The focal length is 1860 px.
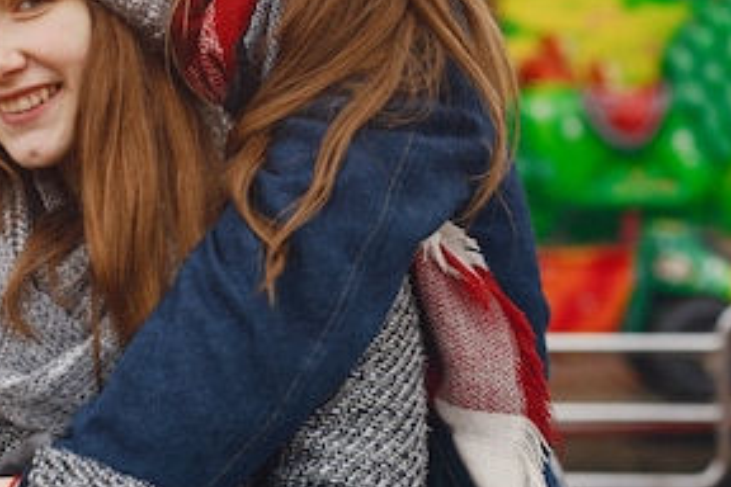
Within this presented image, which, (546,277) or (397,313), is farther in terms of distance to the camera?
(546,277)

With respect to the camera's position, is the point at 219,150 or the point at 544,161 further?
the point at 544,161

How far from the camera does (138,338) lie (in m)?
1.67

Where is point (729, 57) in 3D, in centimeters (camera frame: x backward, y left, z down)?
(-650, -126, -65)

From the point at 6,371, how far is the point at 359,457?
0.35 meters

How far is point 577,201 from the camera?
21.4 feet

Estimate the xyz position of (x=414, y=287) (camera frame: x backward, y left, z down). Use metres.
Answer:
(-1.83, -0.05, 0.04)

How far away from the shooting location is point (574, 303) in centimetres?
651

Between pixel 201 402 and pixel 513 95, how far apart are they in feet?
1.66

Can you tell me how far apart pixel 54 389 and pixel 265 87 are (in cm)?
35

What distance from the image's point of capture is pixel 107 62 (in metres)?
1.77

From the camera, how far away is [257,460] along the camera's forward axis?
1.68 m

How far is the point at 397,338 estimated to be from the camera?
177cm

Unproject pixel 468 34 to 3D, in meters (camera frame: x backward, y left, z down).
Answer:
(-1.84, -0.10, -0.21)

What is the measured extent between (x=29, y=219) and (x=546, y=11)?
481cm

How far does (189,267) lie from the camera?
169 centimetres

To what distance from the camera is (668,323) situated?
6426 mm

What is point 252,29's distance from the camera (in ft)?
5.86

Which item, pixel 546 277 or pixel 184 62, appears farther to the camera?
pixel 546 277

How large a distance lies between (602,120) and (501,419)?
15.6 feet

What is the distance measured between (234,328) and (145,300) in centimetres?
11
